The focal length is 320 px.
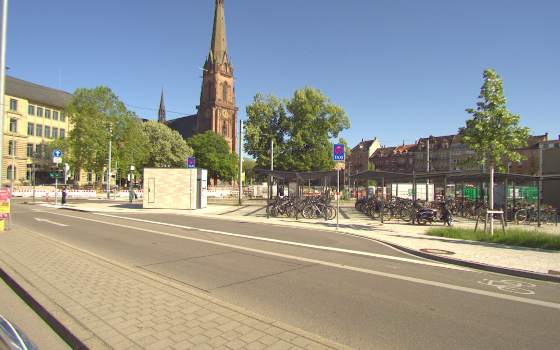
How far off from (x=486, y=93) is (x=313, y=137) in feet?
155

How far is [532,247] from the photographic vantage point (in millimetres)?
9312

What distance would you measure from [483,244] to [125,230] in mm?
11699

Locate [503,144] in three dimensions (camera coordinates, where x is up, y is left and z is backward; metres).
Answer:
(0.99, -7.35, -10.74)

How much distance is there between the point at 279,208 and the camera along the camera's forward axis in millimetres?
17570

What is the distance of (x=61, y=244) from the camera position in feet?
24.4

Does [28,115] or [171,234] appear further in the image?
[28,115]

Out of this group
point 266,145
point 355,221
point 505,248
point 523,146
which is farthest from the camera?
point 266,145

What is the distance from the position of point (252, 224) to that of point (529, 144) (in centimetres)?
1045

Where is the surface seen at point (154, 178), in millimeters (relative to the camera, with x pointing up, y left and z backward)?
(-261, 8674, -22255)

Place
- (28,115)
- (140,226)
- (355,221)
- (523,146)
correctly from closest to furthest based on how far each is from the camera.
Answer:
(523,146) → (140,226) → (355,221) → (28,115)

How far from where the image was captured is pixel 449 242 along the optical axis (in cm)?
983

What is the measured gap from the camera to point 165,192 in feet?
72.7

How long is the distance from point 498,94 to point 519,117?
48.3 inches

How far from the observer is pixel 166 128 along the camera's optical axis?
73902mm

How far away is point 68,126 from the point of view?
76.3m

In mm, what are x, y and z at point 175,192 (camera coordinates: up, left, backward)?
(-1146, 7145, -22063)

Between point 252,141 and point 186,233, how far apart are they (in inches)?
1953

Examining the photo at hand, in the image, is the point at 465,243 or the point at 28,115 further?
the point at 28,115

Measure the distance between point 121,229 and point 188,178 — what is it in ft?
34.6

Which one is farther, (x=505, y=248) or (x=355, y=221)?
(x=355, y=221)

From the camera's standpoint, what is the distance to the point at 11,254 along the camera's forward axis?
20.7ft

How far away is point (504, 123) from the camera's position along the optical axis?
36.4ft
